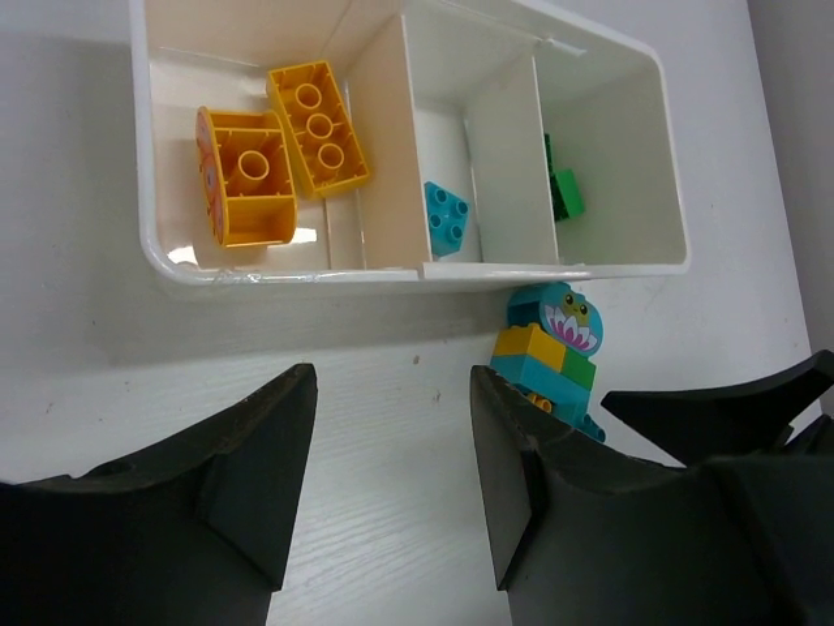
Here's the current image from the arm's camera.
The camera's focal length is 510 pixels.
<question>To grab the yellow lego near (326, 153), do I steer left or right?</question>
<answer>left</answer>
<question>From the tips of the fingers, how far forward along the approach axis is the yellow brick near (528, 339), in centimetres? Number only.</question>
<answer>10.4</answer>
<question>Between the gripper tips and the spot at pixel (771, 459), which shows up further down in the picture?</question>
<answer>the spot at pixel (771, 459)</answer>
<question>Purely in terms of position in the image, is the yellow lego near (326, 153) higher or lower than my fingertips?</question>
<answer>higher</answer>
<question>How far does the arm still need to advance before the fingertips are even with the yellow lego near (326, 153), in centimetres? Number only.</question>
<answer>14.9</answer>
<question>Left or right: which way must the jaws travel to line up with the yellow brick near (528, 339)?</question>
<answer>right</answer>
